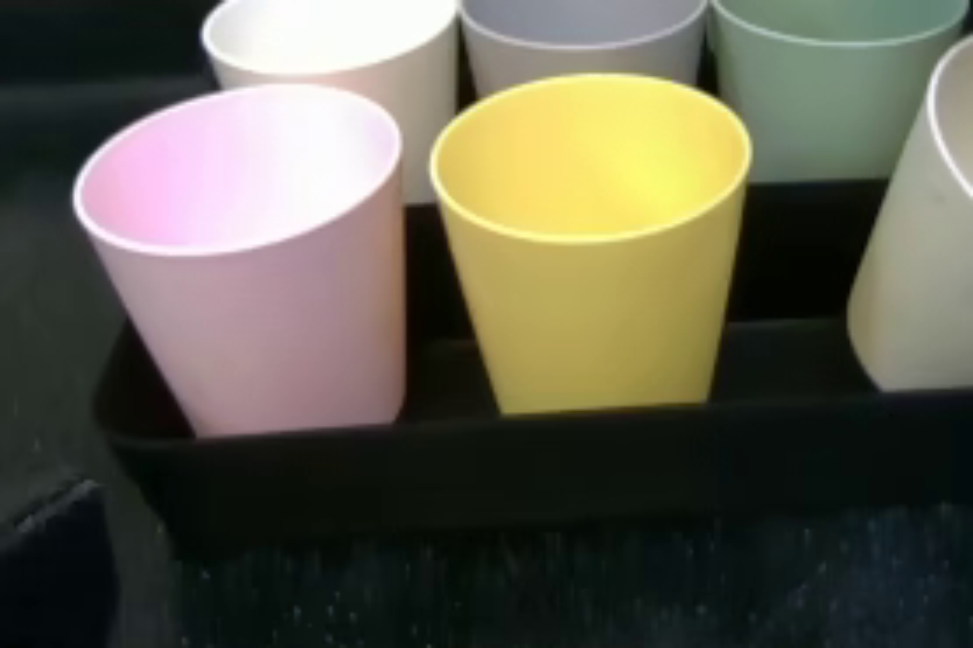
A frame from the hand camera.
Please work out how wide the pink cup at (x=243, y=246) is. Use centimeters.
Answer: 6.7 cm
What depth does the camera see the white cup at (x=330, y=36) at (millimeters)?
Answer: 361 mm
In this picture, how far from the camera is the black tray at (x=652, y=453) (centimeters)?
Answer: 27.0 cm
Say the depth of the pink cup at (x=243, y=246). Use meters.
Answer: 0.241 m
